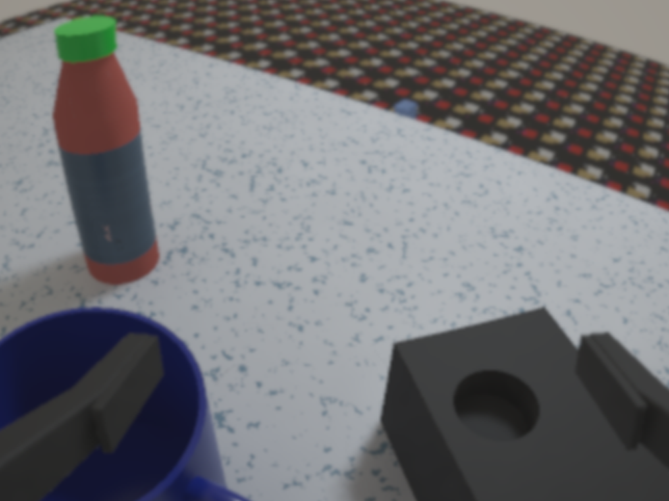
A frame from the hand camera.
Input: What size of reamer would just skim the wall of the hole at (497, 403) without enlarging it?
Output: 32 millimeters
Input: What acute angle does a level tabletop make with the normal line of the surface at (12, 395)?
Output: 0 deg
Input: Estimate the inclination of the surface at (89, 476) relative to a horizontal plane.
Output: 0 deg
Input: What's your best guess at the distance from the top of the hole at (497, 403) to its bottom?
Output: 15 millimeters
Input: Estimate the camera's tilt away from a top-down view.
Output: 51 deg
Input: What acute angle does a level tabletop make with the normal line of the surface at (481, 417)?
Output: 90 deg
